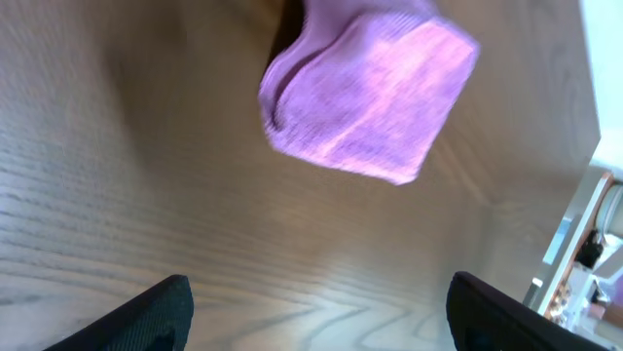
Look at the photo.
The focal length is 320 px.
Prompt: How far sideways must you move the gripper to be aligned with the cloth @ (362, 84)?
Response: Right by 3.2 centimeters

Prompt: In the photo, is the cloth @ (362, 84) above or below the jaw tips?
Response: Above

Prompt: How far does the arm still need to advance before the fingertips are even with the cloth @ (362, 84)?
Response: 14.0 centimeters

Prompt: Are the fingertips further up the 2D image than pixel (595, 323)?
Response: Yes

